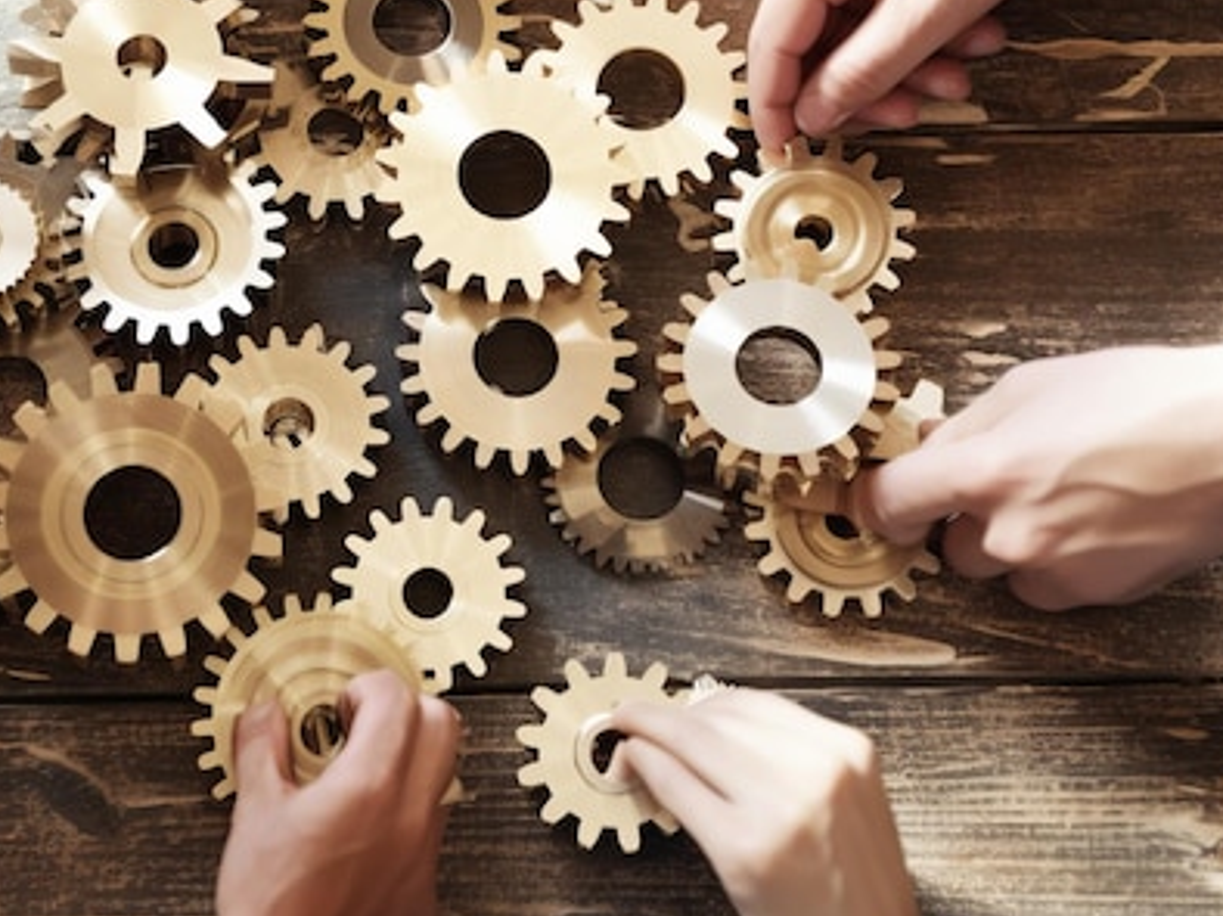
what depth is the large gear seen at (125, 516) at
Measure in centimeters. 98.6
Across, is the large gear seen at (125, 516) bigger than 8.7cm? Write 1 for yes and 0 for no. 1
